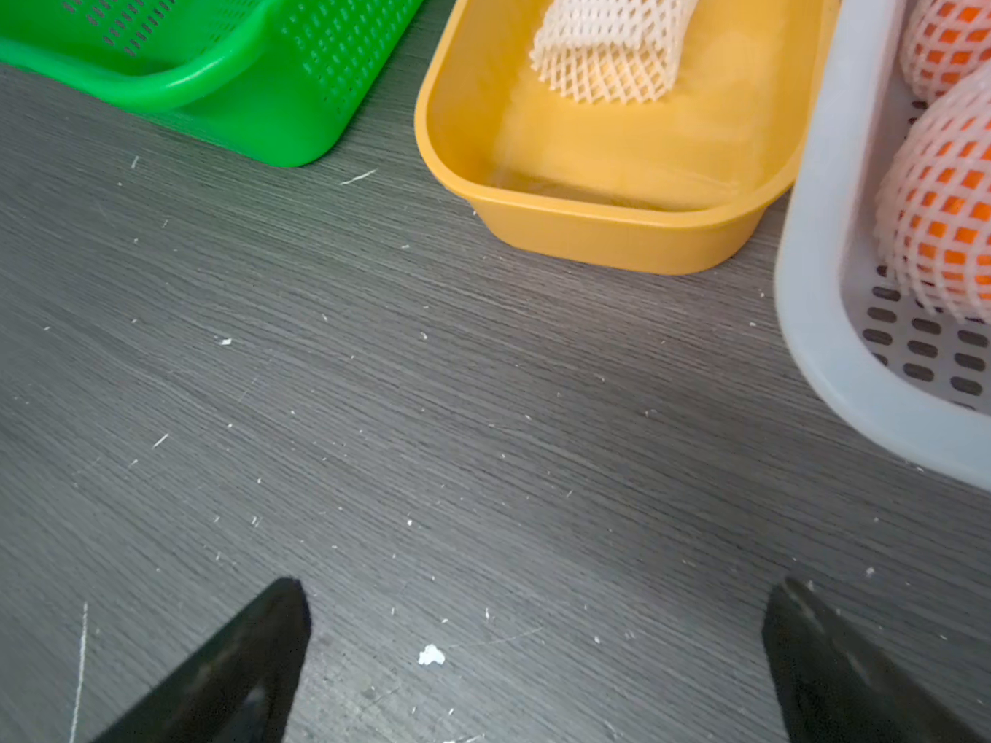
(1) What depth direction, closer to the camera or farther from it, takes the yellow plastic tub seen at column 595, row 235 to the white perforated plastic basket seen at column 822, row 257?
1: farther
2: closer
Solution: 2
(2) From the camera's view, to reach the yellow plastic tub seen at column 595, row 235, which way must the white perforated plastic basket seen at column 822, row 257 travel horizontally?
1: right
2: left
Solution: 2
(3) Approaching the white perforated plastic basket seen at column 822, row 257: gripper up or down in frame?
1: down
2: up
Solution: 2
